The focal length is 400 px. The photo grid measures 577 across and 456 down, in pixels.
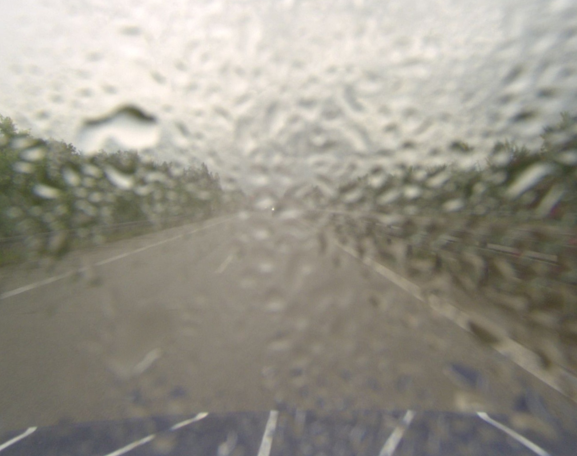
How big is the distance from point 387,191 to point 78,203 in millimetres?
53465

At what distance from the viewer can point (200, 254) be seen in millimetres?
13783

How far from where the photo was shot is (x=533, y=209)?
30.9m

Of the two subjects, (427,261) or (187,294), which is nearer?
(187,294)

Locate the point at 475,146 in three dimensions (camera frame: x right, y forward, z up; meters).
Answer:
(18.77, 41.06, 8.21)

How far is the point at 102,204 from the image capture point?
86.5 feet

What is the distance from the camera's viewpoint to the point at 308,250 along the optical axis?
44.4 feet

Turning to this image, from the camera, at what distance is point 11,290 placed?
8.31 meters

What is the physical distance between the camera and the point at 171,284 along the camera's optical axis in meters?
8.52

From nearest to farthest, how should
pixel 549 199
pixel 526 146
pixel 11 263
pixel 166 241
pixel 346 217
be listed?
pixel 11 263, pixel 166 241, pixel 346 217, pixel 549 199, pixel 526 146

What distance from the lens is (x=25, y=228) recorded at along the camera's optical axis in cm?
1733

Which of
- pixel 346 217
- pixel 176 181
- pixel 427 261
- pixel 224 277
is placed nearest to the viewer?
pixel 224 277

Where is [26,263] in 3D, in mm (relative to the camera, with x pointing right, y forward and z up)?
(-8243, 12483, -1108)

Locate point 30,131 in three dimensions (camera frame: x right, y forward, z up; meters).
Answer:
(-12.05, 18.20, 4.49)

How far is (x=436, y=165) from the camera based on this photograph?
47758 mm

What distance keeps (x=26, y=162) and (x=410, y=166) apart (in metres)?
48.3

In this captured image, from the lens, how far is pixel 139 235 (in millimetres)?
23323

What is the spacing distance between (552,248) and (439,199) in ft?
113

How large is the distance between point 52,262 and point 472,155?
128 feet

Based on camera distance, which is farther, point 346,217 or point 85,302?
point 346,217

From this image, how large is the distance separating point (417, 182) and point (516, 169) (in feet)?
74.8

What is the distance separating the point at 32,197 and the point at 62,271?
9.65m

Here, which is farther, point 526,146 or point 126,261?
point 526,146
